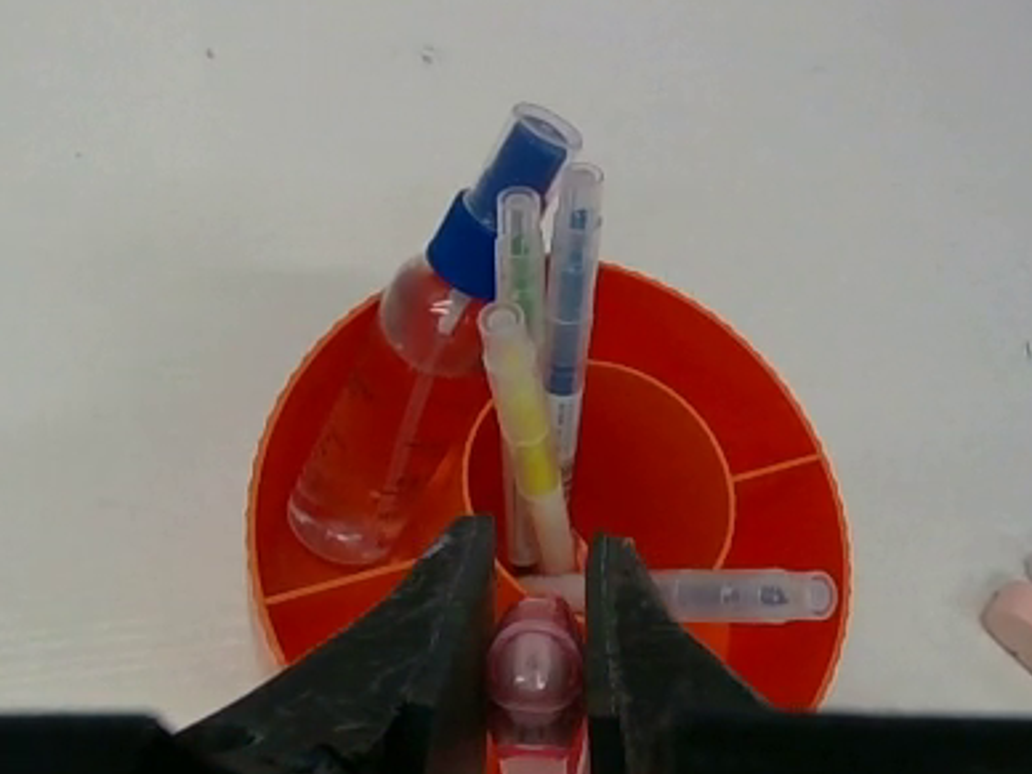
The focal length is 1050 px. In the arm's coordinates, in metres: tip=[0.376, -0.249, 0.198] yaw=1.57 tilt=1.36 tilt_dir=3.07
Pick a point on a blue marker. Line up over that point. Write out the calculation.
Blue marker: pixel (573, 264)
Going straight down, the gripper lands at: (367, 764)
Gap right in the picture ≈ 0.011 m
Gap up in the picture ≈ 0.067 m
Picture right, in the arm's axes = (cos(yaw), sin(yaw)) = (cos(1.57), sin(1.57)) = (0.001, 1.000)
Picture up, in the arm's axes = (-sin(yaw), cos(yaw)) = (-1.000, 0.001)
Move = gap right × picture right + gap up × picture up = 0.011 × (0.001, 1.000) + 0.067 × (-1.000, 0.001) = (-0.067, 0.011) m
Goal = tip + move = (0.376, -0.249) + (-0.067, 0.011) = (0.309, -0.238) m
Distance to move = √((-0.067)² + 0.011²) = 0.068 m
Lined up to begin with (within 0.02 m)? 0.068 ≥ 0.02, so no
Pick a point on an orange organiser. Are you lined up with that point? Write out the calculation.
Orange organiser: pixel (703, 464)
Going straight down, the gripper lands at: (367, 764)
Gap right in the picture ≈ 0.057 m
Gap up in the picture ≈ 0.052 m
Picture right, in the arm's axes = (cos(yaw), sin(yaw)) = (cos(1.57), sin(1.57)) = (0.001, 1.000)
Picture up, in the arm's axes = (-sin(yaw), cos(yaw)) = (-1.000, 0.001)
Move = gap right × picture right + gap up × picture up = 0.057 × (0.001, 1.000) + 0.052 × (-1.000, 0.001) = (-0.052, 0.057) m
Goal = tip + move = (0.376, -0.249) + (-0.052, 0.057) = (0.324, -0.192) m
Distance to move = √((-0.052)² + 0.057²) = 0.077 m
Lined up (within 0.02 m)? 0.077 ≥ 0.02, so no
